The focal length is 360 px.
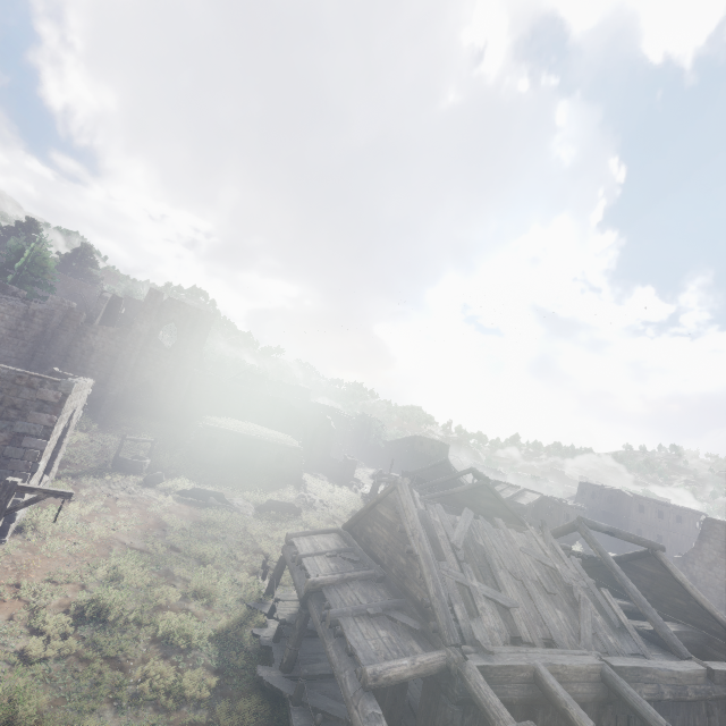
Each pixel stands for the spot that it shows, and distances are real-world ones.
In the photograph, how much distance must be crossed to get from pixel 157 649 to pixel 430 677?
26.2 ft

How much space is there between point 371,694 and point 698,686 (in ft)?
35.4

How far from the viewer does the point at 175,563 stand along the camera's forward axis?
15.5 m

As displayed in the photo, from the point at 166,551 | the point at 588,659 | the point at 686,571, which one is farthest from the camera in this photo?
the point at 686,571

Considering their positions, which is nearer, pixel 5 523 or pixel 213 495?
pixel 5 523

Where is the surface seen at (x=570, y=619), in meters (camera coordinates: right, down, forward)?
(6.45, 8.01, 11.31)

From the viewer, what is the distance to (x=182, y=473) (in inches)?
948

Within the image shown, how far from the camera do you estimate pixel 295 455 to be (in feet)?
99.7

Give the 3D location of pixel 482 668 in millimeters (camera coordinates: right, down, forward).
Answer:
(2805, 7165, 8508)

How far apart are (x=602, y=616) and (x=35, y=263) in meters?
51.7

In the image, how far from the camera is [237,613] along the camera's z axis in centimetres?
1377

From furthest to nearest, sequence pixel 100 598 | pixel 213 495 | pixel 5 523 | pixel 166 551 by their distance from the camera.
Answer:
pixel 213 495
pixel 166 551
pixel 5 523
pixel 100 598

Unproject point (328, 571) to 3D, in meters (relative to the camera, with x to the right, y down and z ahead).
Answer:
(-1.21, 7.30, 12.73)

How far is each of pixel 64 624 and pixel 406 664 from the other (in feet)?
31.4

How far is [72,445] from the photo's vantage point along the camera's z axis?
2250 centimetres

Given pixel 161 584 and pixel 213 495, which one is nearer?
pixel 161 584

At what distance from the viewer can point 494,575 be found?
37.7 feet

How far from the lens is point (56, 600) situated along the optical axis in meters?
11.0

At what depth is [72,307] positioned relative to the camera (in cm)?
2984

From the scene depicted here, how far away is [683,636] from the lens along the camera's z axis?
1426cm

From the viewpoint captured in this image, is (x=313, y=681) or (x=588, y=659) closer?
(x=588, y=659)

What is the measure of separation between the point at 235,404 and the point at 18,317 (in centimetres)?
1735

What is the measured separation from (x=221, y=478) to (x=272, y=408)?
1261 centimetres
